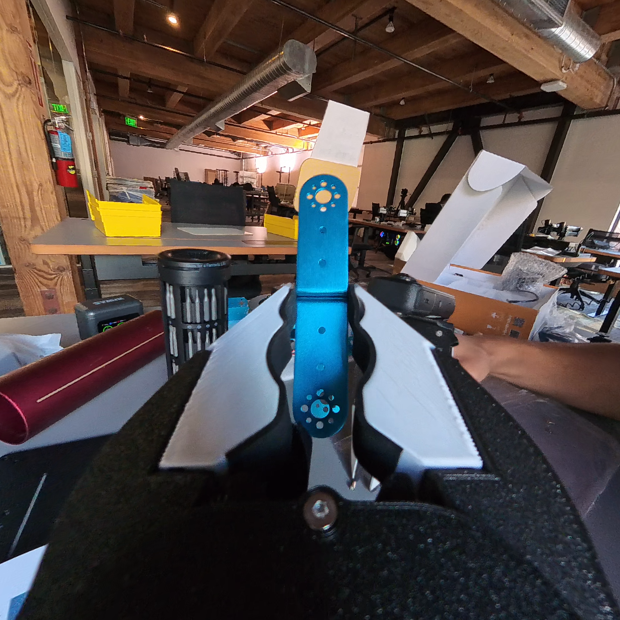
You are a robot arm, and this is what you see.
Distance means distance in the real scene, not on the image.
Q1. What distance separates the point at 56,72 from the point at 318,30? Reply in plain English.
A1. The distance is about 357.6 centimeters.

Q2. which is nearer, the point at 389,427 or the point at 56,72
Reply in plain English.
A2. It looks like the point at 389,427 is nearer.

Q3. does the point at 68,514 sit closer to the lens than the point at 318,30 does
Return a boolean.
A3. true

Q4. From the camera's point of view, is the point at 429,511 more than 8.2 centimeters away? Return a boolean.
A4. false

